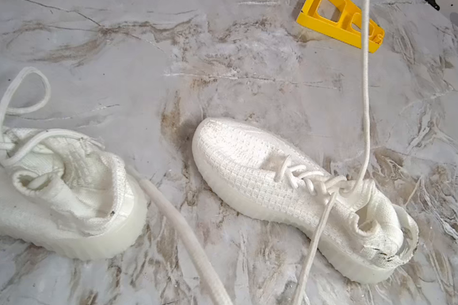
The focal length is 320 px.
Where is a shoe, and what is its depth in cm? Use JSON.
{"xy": [260, 175], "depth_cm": 30.0}
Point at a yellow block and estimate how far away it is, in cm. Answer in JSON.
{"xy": [343, 30], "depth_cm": 45.8}
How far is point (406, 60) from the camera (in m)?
0.505
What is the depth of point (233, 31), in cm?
41.4
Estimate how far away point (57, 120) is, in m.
0.305
